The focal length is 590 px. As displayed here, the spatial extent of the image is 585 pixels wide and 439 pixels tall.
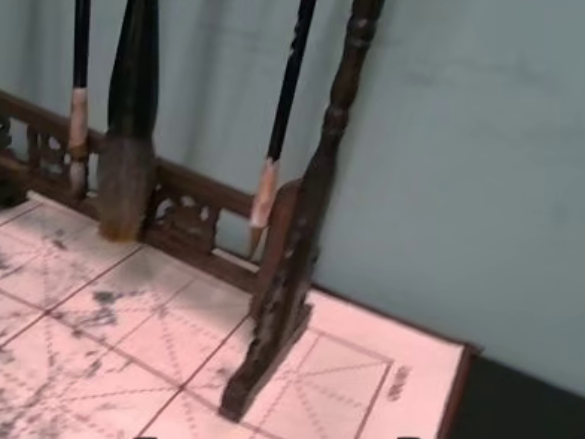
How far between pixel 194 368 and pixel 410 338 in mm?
155

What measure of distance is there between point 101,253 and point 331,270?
170 mm

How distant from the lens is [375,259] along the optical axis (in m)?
0.431

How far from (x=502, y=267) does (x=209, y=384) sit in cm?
21.2

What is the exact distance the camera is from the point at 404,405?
34.9cm

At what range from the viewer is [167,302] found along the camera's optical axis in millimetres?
386

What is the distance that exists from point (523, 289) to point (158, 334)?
24.5 cm

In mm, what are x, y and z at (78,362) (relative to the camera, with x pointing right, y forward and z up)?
(-123, 324, -82)

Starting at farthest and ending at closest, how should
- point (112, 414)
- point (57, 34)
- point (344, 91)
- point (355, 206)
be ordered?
point (57, 34) > point (355, 206) > point (112, 414) > point (344, 91)

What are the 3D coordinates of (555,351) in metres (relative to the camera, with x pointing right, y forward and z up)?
(0.182, 0.409, -0.092)

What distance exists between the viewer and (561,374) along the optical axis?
413 mm

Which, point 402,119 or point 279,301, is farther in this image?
point 402,119

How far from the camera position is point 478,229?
1.311 feet

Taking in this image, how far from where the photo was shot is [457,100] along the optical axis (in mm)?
376

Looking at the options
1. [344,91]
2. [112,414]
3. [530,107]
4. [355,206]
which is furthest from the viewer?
[355,206]

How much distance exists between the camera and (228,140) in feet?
1.453

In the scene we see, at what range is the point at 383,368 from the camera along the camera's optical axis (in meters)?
0.375

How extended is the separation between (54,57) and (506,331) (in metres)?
0.407

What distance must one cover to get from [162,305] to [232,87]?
16.4 centimetres

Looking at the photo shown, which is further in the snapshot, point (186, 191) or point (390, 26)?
point (390, 26)

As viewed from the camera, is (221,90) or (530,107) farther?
(221,90)

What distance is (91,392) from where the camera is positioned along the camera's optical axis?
1.011 ft

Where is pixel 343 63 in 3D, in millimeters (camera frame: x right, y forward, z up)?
(22, 267, 68)
